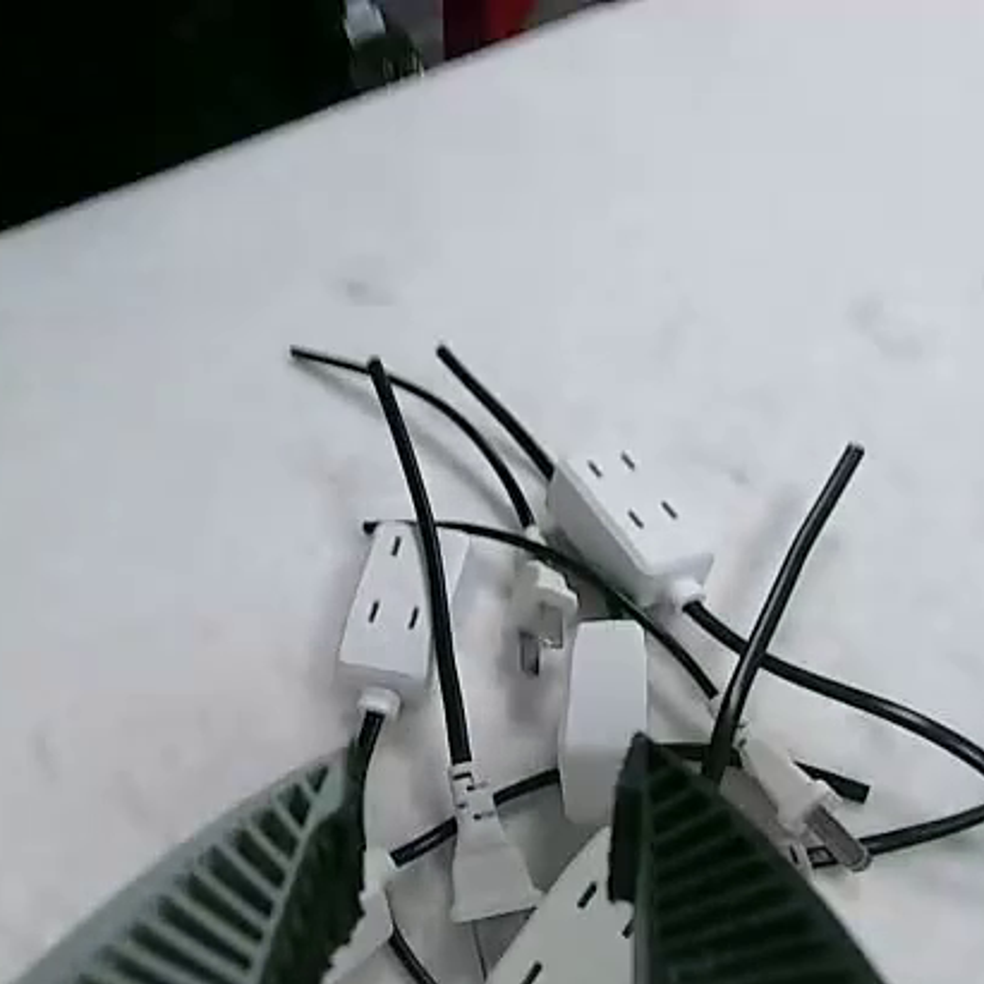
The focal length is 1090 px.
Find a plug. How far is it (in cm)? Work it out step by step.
Position in the image: (618, 513)
Endpoints: (563, 463), (703, 583)
Span in pixels = sqrt((703 - 563)^2 + (583 - 463)^2) = 184 px
Actual span: about 4.8 cm
Depth = focal length * actual span / span in pixels = 1090 * 4.8 / 184 = 28.4 cm
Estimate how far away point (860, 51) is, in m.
0.396
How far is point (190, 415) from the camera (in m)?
0.339
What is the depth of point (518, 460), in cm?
31.8
